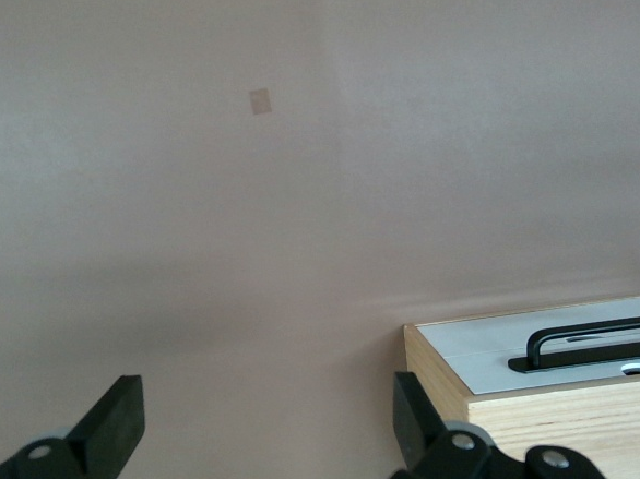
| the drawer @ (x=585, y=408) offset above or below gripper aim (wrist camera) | down: 11.6 centimetres |
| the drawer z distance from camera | 36.3 centimetres |
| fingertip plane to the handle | 23.7 centimetres |
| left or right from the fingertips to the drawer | right |
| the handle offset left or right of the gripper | right: 24.2 centimetres |
